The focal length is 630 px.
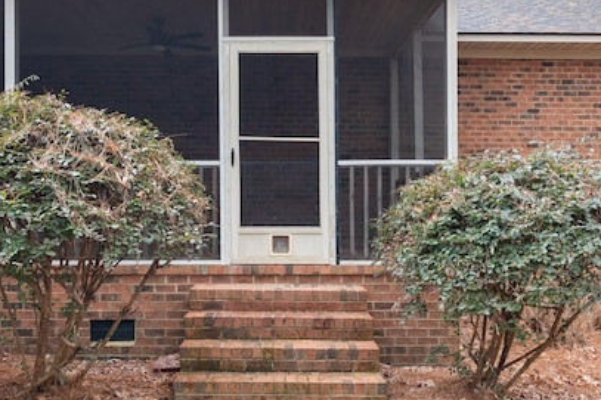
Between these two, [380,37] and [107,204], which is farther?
[380,37]

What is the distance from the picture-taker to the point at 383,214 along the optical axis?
4.71m

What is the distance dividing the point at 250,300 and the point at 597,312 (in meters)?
3.42

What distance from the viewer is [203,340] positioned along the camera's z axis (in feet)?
14.4

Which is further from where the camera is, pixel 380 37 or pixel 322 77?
pixel 380 37

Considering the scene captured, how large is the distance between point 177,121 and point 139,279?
13.9 feet

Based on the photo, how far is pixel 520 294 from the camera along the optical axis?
3.71 m

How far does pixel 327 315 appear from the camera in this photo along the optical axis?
457cm

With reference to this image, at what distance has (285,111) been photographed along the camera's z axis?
8651mm

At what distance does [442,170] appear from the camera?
4394mm

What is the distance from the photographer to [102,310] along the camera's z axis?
4.92m

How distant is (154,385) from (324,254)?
169cm

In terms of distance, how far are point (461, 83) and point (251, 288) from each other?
3527mm

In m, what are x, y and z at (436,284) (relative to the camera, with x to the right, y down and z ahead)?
(0.81, 0.50, 3.82)

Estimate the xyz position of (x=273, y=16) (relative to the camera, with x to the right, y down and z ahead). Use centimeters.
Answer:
(-24, -167, 560)

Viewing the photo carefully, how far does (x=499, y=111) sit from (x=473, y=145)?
18.4 inches

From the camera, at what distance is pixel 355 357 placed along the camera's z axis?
4.26m

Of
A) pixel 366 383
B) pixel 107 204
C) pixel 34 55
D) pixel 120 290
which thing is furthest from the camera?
pixel 34 55

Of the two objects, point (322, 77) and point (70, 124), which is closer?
point (70, 124)

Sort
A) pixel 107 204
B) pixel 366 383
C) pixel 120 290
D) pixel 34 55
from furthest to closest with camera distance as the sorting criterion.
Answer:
pixel 34 55, pixel 120 290, pixel 366 383, pixel 107 204

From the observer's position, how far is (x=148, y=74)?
28.9 ft

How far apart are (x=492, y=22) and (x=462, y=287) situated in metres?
4.12

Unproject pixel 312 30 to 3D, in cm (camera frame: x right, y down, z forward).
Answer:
(10, -147, 535)
